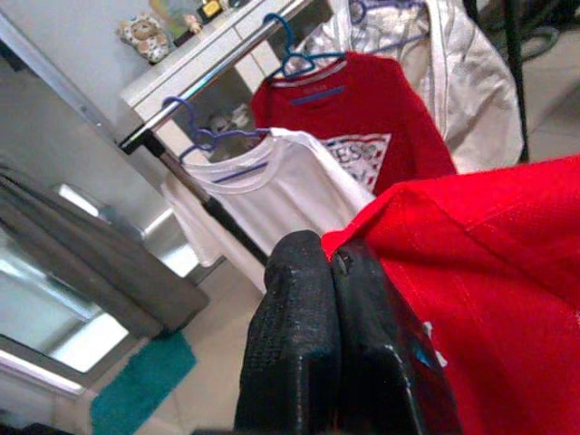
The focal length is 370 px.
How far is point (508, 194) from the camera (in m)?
0.085
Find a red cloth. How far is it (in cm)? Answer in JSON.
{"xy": [478, 248], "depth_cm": 8.9}
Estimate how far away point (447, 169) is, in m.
0.627
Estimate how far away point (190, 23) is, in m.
1.134
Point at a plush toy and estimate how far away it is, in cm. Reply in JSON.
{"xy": [141, 32], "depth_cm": 113.3}
